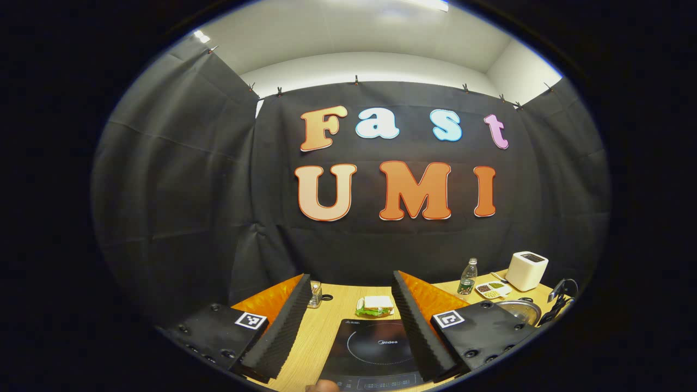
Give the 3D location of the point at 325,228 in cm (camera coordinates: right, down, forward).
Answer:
(-10.9, 17.2, 84.1)

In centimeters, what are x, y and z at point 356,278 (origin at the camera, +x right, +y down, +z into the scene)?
(4.6, 46.5, 79.6)

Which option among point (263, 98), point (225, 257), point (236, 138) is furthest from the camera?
point (263, 98)

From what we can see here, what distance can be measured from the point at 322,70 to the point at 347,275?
157.7 centimetres

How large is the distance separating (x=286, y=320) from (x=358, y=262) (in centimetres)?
78.7

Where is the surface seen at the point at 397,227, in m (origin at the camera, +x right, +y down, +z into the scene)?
(0.230, 0.155, 0.770)

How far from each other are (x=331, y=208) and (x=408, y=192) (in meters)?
0.37

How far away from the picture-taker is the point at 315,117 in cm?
89.8

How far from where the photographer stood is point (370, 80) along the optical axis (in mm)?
918

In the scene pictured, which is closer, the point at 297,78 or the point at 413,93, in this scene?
the point at 413,93

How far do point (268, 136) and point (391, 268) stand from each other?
3.475 feet

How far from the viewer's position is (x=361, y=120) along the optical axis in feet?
2.79

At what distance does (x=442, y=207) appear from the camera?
2.387 feet

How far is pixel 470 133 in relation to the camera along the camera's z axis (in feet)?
2.36

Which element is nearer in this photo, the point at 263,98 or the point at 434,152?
the point at 434,152

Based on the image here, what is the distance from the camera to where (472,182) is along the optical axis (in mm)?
703

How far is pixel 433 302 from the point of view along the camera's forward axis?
0.08m

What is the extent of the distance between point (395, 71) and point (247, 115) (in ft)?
3.49

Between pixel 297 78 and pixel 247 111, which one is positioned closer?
pixel 247 111

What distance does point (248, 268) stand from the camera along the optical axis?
0.67m

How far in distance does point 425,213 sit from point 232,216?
2.896 feet

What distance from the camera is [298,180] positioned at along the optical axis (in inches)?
35.01

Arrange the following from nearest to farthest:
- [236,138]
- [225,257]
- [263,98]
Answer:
[225,257]
[236,138]
[263,98]
